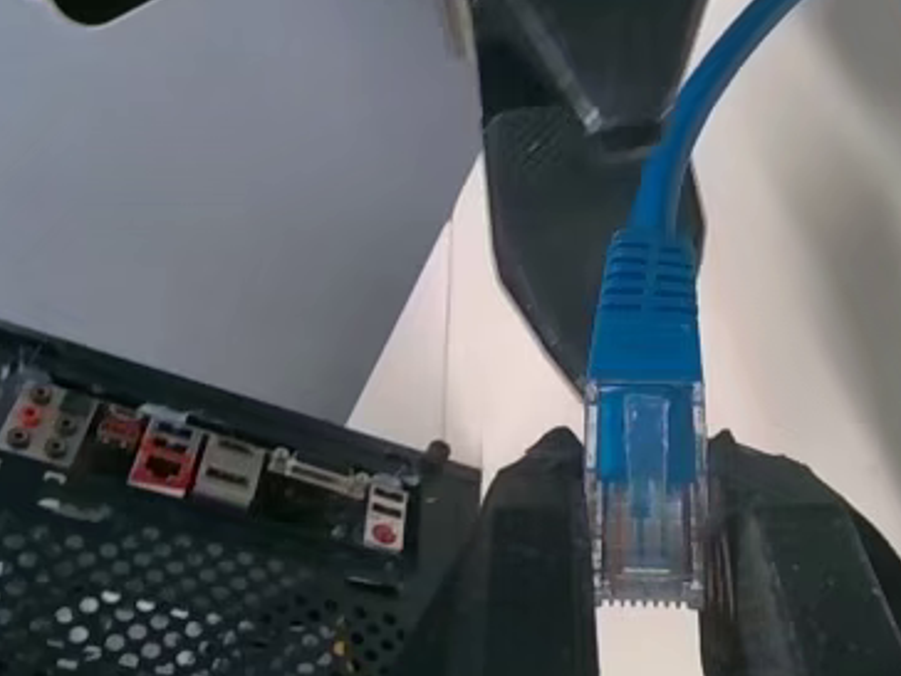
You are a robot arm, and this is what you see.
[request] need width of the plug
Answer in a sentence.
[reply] The width of the plug is 1.1 cm.
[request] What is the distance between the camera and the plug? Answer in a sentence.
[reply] Judging by eye, the plug is 9.3 cm from the camera.
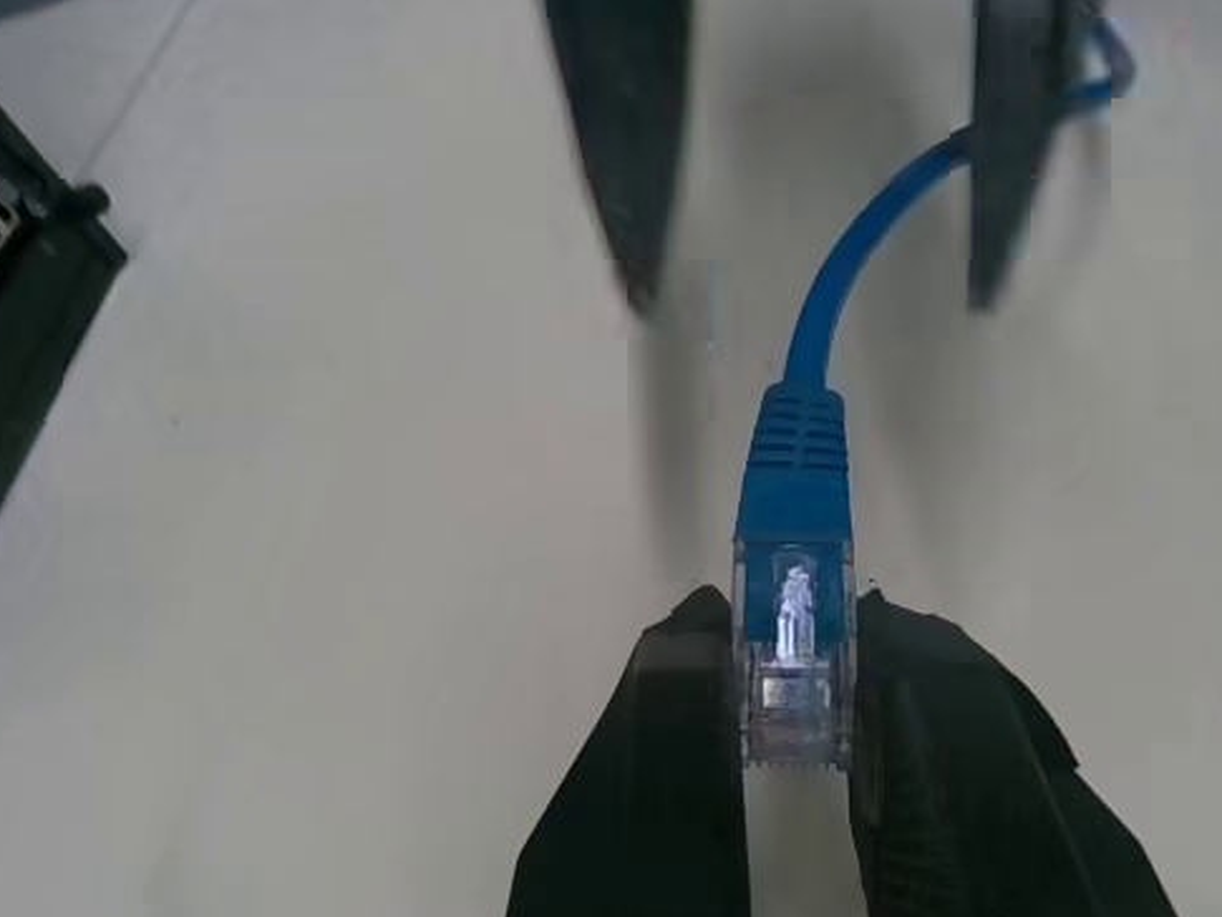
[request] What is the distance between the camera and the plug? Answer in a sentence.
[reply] Judging by eye, the plug is 9.5 cm from the camera.
